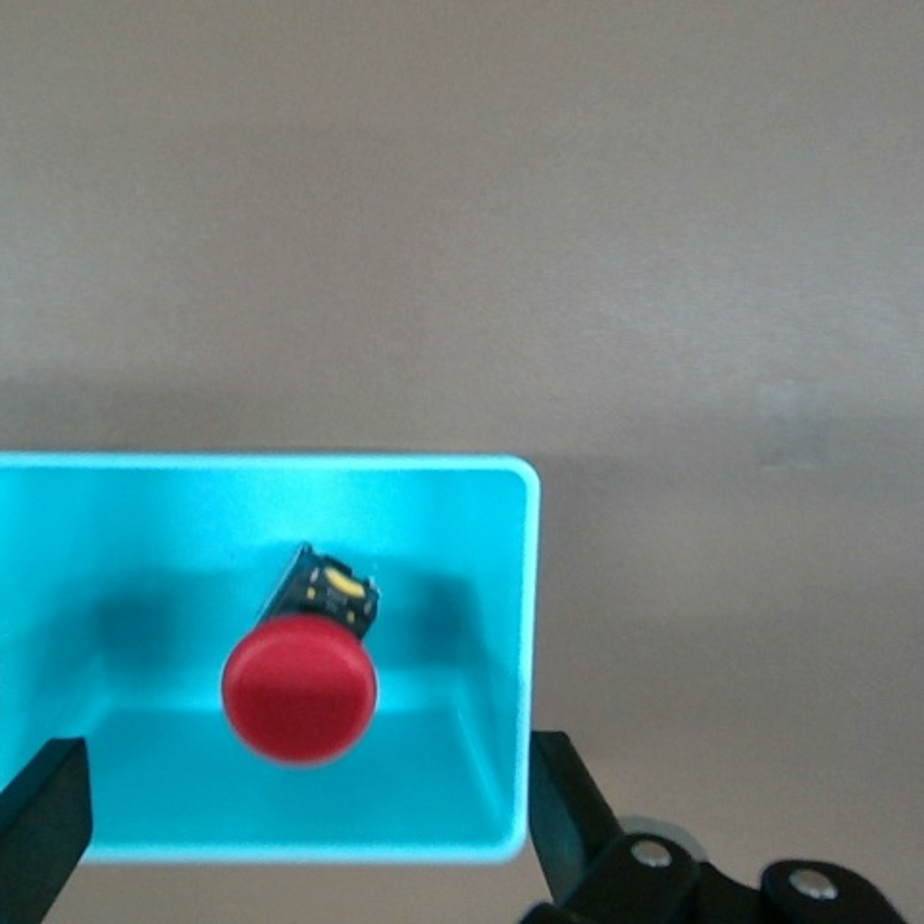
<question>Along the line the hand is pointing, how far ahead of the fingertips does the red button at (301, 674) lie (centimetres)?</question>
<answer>approx. 2.1 centimetres</answer>
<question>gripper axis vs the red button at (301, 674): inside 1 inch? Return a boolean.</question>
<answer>true</answer>
